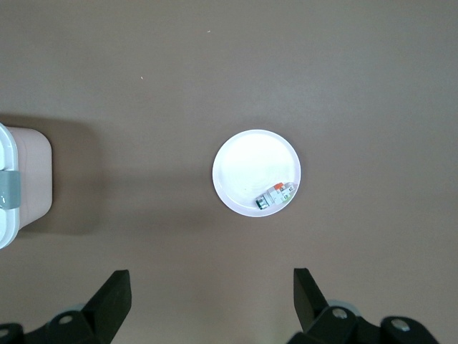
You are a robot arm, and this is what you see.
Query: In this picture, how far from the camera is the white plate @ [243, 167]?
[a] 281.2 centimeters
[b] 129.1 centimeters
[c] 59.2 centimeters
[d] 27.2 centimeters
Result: [c] 59.2 centimeters
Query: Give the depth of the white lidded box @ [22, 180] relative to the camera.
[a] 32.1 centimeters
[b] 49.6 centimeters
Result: [b] 49.6 centimeters
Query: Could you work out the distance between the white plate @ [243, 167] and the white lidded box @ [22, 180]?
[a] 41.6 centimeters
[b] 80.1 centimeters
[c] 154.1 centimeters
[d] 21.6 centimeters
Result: [a] 41.6 centimeters
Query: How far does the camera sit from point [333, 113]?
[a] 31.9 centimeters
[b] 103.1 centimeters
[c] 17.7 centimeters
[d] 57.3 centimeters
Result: [d] 57.3 centimeters
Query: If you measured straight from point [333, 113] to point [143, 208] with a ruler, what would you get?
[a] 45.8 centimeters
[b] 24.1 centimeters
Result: [a] 45.8 centimeters
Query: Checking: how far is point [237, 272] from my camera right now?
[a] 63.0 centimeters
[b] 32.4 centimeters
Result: [a] 63.0 centimeters
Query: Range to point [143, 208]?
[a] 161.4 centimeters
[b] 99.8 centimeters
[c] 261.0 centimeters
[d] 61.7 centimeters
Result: [d] 61.7 centimeters
